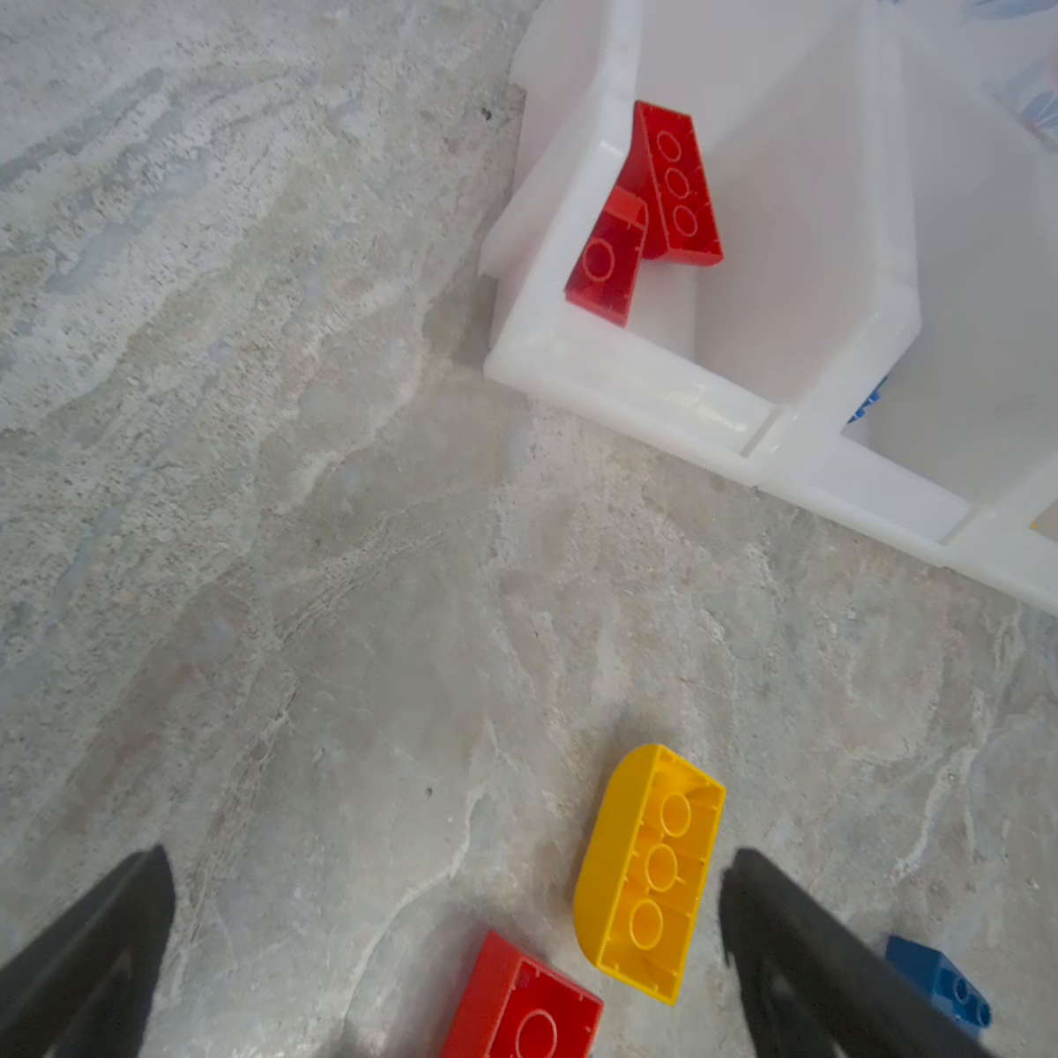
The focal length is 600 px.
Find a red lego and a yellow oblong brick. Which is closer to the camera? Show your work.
Red lego: pixel (525, 1016), depth ≈ 16.1 cm
Yellow oblong brick: pixel (661, 809), depth ≈ 19.3 cm
Comparison: 16.1 < 19.3
Closer to the camera: red lego
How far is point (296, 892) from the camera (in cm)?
16.5
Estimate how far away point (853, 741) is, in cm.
26.6
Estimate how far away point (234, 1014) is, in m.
0.153
